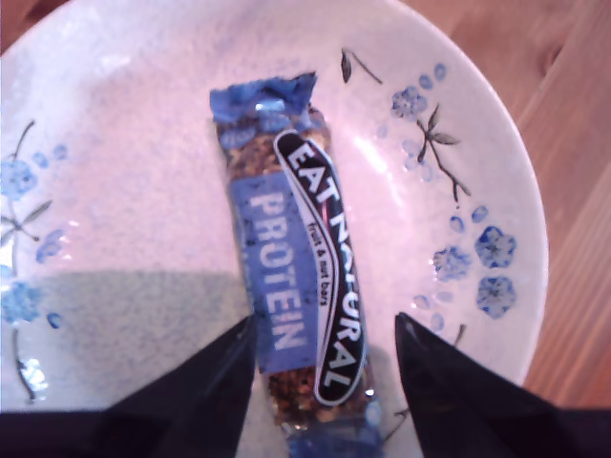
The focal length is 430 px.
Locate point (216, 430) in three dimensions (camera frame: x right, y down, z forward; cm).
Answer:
(-2.1, 4.4, 9.7)

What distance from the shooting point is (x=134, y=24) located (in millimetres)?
143

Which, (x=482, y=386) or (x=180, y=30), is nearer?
(x=482, y=386)

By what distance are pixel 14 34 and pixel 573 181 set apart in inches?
9.45

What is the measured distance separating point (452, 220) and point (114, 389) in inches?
5.49

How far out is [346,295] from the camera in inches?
5.74

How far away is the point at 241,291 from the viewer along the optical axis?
0.164 metres

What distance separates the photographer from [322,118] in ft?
0.527

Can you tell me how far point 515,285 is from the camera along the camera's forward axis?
0.507 ft

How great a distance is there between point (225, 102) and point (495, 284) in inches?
4.64

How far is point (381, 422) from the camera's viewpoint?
161mm

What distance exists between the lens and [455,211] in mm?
171

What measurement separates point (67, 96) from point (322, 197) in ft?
0.298

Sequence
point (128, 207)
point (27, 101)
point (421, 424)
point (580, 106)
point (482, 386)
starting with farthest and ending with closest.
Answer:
1. point (580, 106)
2. point (128, 207)
3. point (27, 101)
4. point (421, 424)
5. point (482, 386)

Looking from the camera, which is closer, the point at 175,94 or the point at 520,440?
the point at 520,440

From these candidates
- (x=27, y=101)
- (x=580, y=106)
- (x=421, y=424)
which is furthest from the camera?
(x=580, y=106)

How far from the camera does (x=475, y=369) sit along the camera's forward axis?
0.094 m

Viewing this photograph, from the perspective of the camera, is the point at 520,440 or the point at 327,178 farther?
the point at 327,178

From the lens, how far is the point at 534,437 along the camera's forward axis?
62 mm

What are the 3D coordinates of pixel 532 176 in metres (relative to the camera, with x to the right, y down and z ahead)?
(0.076, -0.020, 0.150)

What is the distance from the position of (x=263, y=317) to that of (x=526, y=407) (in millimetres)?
88

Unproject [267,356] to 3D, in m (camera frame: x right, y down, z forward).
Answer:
(-0.015, 0.041, 0.146)

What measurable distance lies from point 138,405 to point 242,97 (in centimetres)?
10.6
